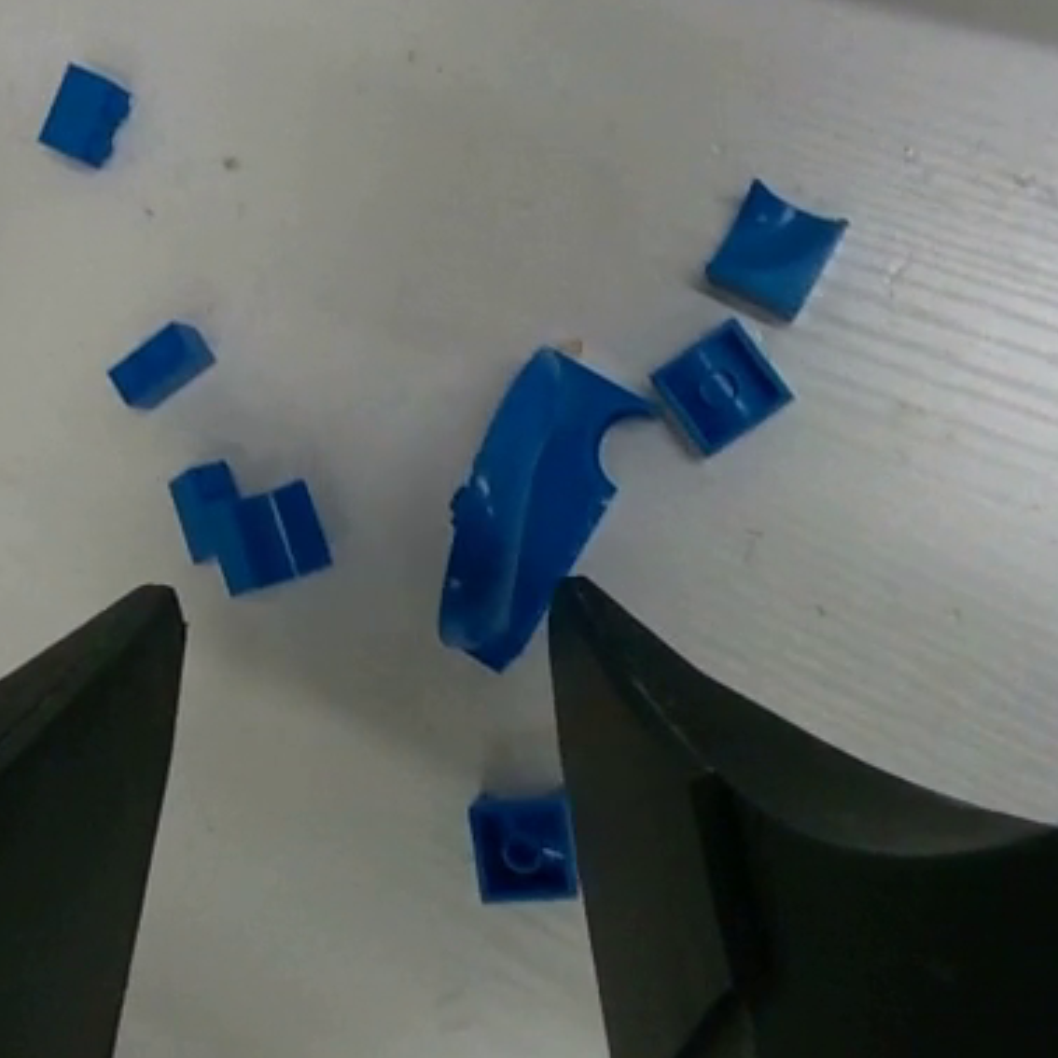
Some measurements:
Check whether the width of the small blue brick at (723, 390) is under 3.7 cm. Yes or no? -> yes
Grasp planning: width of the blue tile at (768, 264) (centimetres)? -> It measures about 1.5 cm.
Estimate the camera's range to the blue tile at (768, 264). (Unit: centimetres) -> Estimated at 16.9 cm.
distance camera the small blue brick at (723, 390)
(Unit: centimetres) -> I'd estimate 17.0 cm.
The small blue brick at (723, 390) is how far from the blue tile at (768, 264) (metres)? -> I'd say 0.020 m.
